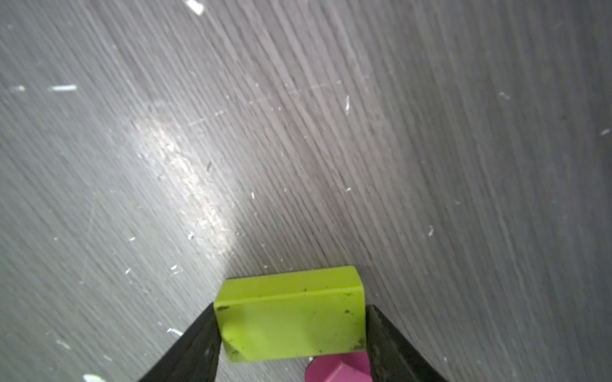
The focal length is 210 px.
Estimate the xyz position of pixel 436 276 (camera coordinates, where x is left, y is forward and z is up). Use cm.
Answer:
(-6.2, 9.4, -3.5)

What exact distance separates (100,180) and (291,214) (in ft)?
0.259

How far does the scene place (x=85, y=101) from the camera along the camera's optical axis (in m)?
0.081

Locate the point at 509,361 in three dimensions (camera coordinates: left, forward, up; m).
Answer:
(-0.105, 0.104, -0.078)

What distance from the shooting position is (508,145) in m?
0.080

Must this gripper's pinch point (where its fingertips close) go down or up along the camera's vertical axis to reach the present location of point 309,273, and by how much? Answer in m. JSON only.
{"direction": "up", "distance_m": 0.018}

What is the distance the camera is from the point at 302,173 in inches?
3.33

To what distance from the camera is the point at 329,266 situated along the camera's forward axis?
0.094 metres

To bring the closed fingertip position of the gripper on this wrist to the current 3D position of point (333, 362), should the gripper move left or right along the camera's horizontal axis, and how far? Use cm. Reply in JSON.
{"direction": "right", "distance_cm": 1.7}

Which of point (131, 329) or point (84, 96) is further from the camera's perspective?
point (131, 329)

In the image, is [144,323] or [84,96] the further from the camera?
[144,323]

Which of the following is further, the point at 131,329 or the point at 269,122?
the point at 131,329

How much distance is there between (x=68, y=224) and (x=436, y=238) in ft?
0.518

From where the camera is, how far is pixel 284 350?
8.7cm

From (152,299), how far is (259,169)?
7.9 centimetres

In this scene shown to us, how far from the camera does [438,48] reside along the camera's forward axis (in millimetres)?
73

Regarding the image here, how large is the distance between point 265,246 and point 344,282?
3.5 centimetres

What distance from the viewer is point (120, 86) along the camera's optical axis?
0.079 m

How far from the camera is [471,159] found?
0.269 feet

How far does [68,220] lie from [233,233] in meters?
0.072

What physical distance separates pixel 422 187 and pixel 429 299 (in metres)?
0.050

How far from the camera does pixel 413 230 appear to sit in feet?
0.293

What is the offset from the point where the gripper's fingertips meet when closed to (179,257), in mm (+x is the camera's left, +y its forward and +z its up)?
(50, 1, 23)

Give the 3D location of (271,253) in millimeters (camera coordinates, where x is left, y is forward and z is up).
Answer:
(11, 93, -25)

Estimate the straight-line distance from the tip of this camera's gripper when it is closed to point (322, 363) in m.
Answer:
0.027
